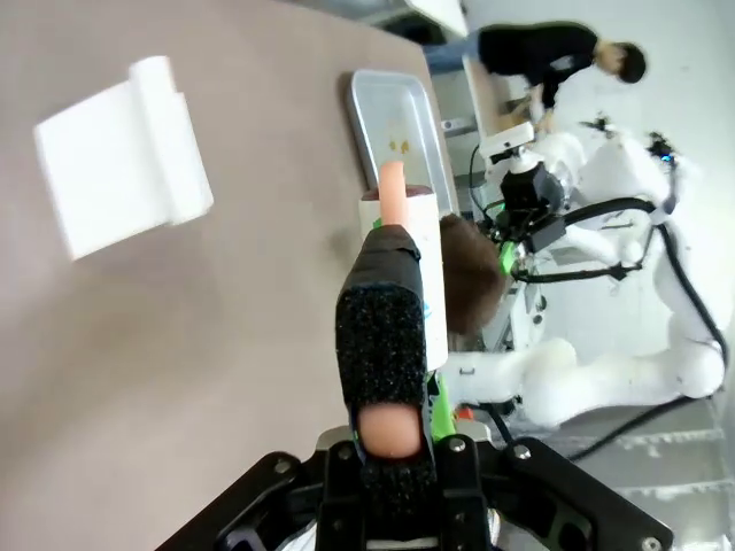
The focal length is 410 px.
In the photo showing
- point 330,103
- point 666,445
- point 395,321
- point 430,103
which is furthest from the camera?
point 666,445

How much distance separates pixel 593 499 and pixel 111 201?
295 millimetres

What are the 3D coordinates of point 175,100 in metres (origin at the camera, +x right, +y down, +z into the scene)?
(-0.126, -0.123, 0.220)

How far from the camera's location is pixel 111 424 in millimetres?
258

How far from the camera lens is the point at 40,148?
0.688ft

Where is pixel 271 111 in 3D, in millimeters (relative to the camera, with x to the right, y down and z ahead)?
(-119, -211, 432)

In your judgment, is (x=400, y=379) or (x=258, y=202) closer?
(x=400, y=379)

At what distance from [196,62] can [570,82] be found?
3.881m

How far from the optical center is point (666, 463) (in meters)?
2.870

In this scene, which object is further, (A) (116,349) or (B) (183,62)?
(B) (183,62)

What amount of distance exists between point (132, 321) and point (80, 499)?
0.475ft

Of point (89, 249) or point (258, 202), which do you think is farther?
point (258, 202)

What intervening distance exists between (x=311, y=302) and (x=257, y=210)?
5.10 inches

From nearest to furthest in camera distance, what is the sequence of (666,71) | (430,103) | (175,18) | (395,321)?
(395,321) → (175,18) → (430,103) → (666,71)

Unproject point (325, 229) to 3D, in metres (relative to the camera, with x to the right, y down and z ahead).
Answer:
(-0.064, -0.086, 0.518)

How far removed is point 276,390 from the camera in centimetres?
42.3

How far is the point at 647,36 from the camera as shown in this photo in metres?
2.602

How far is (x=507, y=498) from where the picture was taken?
99mm

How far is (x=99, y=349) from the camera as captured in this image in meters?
0.256

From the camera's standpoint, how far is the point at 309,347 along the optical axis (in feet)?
1.560

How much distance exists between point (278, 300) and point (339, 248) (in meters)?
0.140

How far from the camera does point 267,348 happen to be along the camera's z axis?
0.415 meters

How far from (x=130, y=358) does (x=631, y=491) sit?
3785 mm
